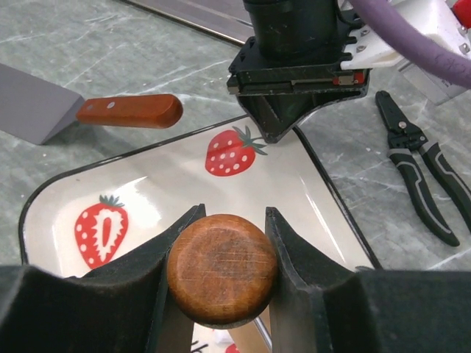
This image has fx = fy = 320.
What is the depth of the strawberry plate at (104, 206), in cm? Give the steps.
True size ≈ 28.6 cm
Opposite edges: (29, 199), (337, 192)
Apparent size = √((337 − 29)² + (199 − 192)²) = 308 px
Distance = focal length × true size / apparent size = 320 × 28.6 / 308 = 29.7 cm
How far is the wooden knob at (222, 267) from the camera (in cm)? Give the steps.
True size ≈ 3.1 cm
Opposite edges: (222, 215), (222, 328)
Apparent size = 328 − 215 = 113 px
Distance = focal length × true size / apparent size = 320 × 3.1 / 113 = 8.8 cm
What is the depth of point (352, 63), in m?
0.194
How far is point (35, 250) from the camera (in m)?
0.271
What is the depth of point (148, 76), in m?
0.362
